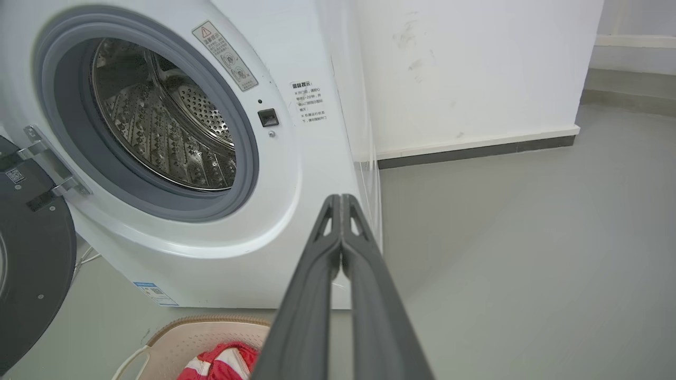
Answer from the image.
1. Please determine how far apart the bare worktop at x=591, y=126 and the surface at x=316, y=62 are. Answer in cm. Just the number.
not in this picture
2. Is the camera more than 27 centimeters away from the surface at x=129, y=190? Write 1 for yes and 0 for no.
1
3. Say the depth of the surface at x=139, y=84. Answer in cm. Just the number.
63.4
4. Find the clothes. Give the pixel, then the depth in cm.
x=222, y=361, 47.1 centimeters
